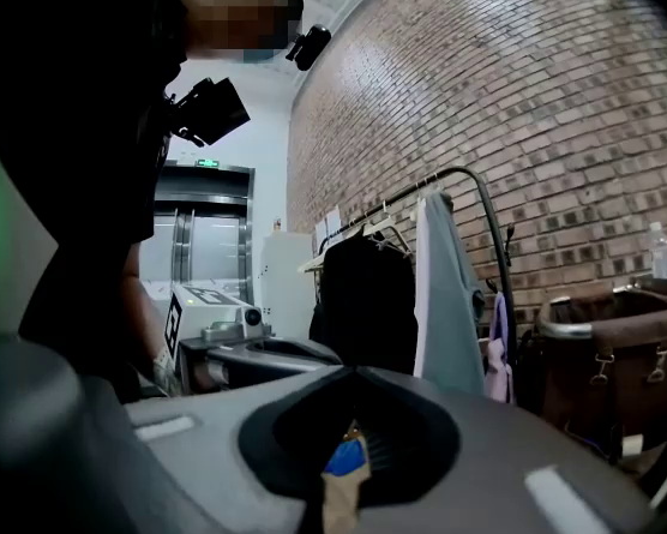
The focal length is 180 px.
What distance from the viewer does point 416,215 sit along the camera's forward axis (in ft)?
1.341

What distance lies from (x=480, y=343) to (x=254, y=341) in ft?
1.428

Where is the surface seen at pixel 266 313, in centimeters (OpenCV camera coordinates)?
(-71.5, 48.9, 185.6)

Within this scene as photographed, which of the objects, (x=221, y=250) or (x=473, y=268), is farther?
(x=221, y=250)

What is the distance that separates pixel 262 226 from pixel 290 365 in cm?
277.6

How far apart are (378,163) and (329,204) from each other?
0.645 metres

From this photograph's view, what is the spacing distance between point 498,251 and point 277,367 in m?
0.547

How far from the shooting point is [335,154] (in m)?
1.555

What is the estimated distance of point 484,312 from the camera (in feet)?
1.808

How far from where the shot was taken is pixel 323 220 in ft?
5.612

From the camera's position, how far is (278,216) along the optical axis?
2738mm

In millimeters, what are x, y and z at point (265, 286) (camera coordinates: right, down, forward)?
(-722, 198, 1883)

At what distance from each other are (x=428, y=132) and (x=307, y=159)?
67.71 inches

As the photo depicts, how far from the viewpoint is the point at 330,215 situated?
5.251 ft

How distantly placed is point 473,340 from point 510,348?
22.6cm

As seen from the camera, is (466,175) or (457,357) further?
(466,175)

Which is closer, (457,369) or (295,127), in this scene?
(457,369)

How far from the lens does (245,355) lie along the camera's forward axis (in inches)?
4.89

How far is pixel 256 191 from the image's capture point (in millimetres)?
2618

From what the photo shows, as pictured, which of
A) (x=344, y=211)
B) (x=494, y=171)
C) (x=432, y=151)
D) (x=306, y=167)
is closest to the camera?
(x=494, y=171)

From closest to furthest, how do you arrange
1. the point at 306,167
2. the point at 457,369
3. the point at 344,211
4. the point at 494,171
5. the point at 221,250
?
1. the point at 457,369
2. the point at 494,171
3. the point at 344,211
4. the point at 306,167
5. the point at 221,250

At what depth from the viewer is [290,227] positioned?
256.9cm

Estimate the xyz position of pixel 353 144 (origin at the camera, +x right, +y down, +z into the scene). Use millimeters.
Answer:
(138, -990, 1314)
